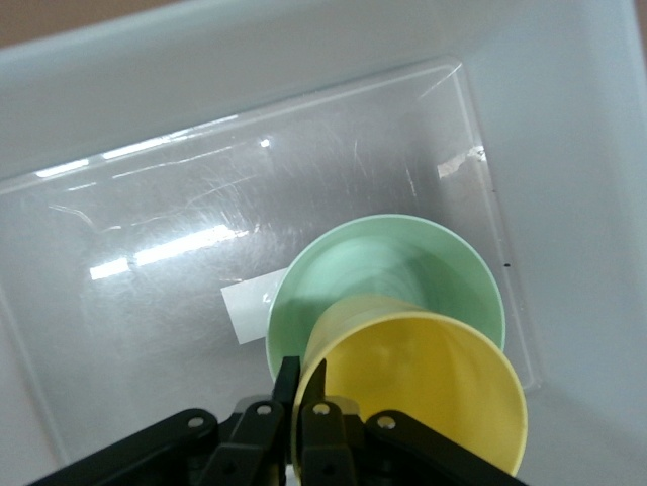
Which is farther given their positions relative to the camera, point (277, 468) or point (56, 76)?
point (56, 76)

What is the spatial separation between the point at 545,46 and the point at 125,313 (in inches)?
10.00

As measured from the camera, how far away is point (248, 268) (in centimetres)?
23.1

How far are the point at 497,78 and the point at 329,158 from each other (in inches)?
4.06

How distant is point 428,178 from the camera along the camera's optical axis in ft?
0.776

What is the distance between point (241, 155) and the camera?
0.226 metres

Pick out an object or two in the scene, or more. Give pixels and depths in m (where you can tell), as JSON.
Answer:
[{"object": "clear box", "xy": [131, 303]}, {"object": "yellow cup", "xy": [421, 396], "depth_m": 0.189}, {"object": "mint-green bowl", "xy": [374, 264], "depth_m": 0.236}, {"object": "white sticker", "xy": [245, 307], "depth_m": 0.232}]

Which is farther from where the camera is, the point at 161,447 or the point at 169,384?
the point at 169,384

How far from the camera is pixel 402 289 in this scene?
9.36 inches

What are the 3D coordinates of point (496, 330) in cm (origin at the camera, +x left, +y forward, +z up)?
(-8.5, 19.4, -4.1)

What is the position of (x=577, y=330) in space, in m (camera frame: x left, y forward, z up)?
(-0.135, 0.209, -0.045)

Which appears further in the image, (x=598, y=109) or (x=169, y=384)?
(x=169, y=384)

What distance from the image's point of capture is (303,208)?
9.11 inches

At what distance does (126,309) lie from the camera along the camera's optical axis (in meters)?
0.226

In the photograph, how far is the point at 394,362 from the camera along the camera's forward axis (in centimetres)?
20.5

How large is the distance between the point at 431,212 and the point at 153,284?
170 millimetres

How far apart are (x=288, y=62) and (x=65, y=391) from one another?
0.221 meters

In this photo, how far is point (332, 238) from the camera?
0.203 metres
